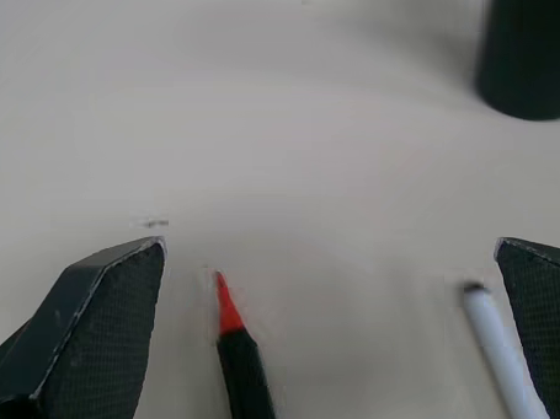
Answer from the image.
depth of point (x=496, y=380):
0.150 meters
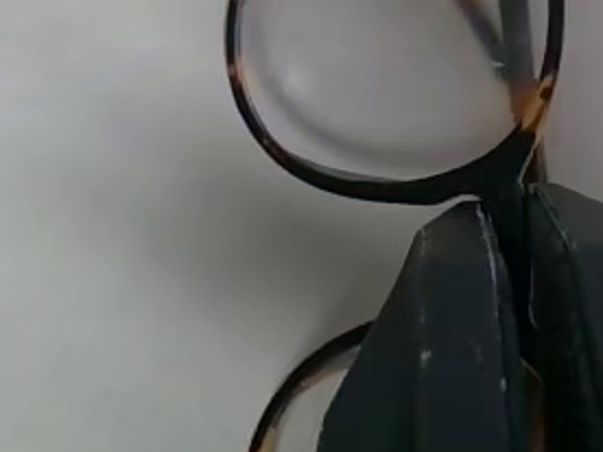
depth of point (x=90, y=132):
0.125 meters
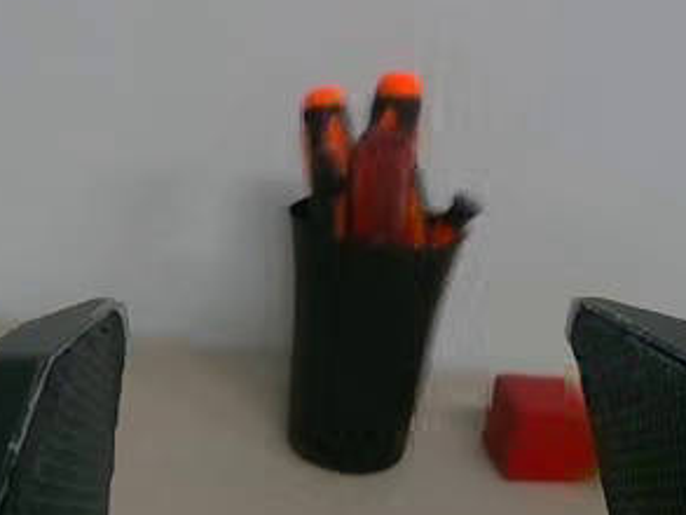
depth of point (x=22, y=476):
0.065 meters
